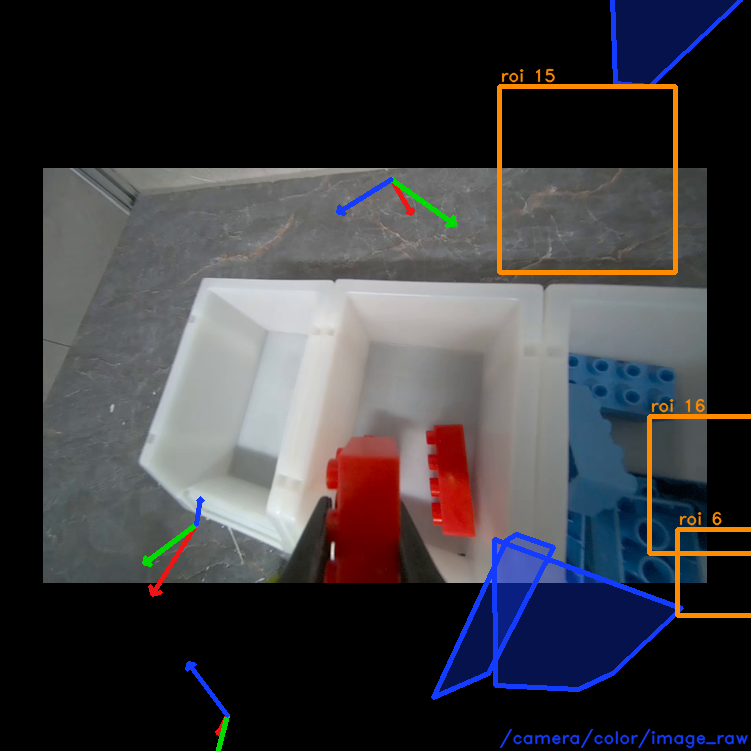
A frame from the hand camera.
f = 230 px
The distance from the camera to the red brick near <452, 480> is 15 cm.
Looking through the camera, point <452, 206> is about 24 cm away.
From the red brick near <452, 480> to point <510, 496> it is 5 cm.
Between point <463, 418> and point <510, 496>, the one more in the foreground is point <510, 496>.
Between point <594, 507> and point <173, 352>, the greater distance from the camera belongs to point <173, 352>.
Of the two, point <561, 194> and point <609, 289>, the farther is point <561, 194>.
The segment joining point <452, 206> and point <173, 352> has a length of 36 cm.
